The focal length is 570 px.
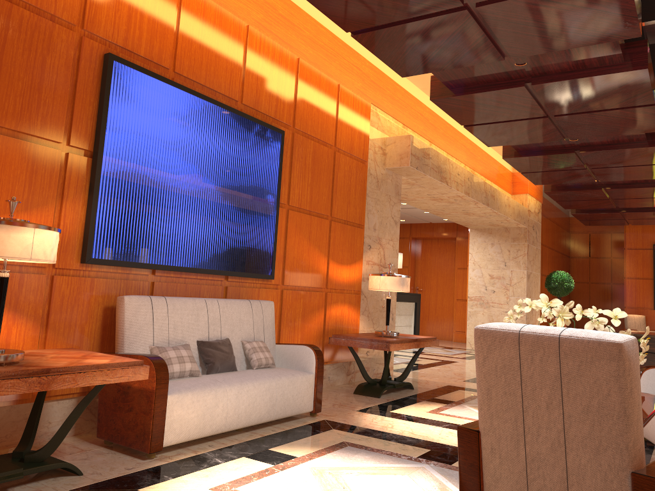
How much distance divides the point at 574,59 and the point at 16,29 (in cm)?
467

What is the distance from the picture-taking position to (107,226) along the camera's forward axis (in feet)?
12.7

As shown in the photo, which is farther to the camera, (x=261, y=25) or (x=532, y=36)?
(x=261, y=25)

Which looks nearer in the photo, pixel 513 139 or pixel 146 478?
pixel 146 478

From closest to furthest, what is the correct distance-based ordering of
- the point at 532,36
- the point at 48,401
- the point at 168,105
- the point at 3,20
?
the point at 3,20 → the point at 48,401 → the point at 168,105 → the point at 532,36

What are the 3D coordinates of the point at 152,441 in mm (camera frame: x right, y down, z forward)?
(-1019, 1274, 3301)

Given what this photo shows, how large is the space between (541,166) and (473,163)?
156 centimetres

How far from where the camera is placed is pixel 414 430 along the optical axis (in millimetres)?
4472

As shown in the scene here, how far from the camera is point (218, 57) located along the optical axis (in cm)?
487

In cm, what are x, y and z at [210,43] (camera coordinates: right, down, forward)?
(-99, -152, 480)

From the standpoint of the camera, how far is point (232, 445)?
3.74 metres

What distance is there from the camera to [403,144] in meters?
7.46

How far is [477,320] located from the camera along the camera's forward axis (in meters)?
12.8

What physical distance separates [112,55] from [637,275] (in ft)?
50.2

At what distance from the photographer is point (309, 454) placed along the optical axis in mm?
3628

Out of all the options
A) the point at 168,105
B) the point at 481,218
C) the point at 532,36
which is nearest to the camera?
the point at 168,105

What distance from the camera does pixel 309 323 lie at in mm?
5940

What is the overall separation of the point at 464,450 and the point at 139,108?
126 inches

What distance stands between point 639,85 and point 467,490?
5012 mm

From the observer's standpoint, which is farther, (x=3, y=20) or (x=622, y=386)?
(x=3, y=20)

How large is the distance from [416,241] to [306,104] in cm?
1023

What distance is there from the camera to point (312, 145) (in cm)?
605

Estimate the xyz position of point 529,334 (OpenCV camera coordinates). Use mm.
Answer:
(679, 375, 1901)
